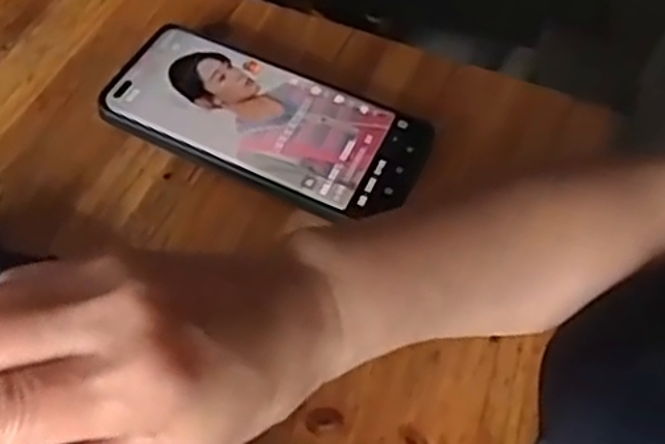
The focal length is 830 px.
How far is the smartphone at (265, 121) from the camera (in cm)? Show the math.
Edges: (117, 71), (413, 185)
Real size across the line of sight ≈ 16.7 cm
Apparent size = √((413 − 117)² + (185 − 71)²) = 317 px
Distance = focal length × real size / apparent size = 830 × 16.7 / 317 = 43.7 cm
